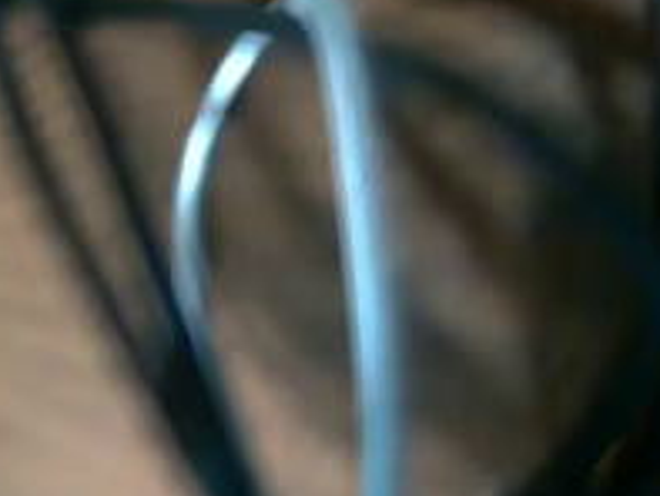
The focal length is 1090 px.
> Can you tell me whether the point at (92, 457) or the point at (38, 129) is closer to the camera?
the point at (38, 129)
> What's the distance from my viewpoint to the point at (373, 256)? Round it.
12 cm
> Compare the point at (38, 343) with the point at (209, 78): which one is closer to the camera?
the point at (209, 78)
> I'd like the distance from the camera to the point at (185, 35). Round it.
13 cm
